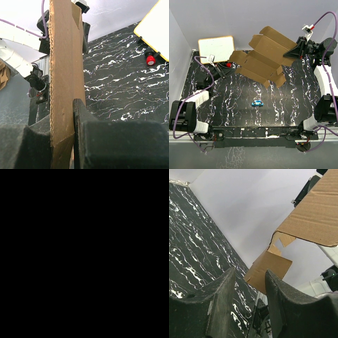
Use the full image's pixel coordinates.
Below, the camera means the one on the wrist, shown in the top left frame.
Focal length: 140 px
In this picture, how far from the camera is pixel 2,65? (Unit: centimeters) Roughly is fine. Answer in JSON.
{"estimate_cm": 102}
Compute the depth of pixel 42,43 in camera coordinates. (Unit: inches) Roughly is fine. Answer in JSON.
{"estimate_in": 21}
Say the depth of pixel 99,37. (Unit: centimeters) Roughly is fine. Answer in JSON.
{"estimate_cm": 90}
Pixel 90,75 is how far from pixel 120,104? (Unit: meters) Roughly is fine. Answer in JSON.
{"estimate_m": 0.23}
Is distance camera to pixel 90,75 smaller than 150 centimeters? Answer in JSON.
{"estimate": true}
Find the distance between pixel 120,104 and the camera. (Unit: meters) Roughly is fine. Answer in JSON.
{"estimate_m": 0.56}
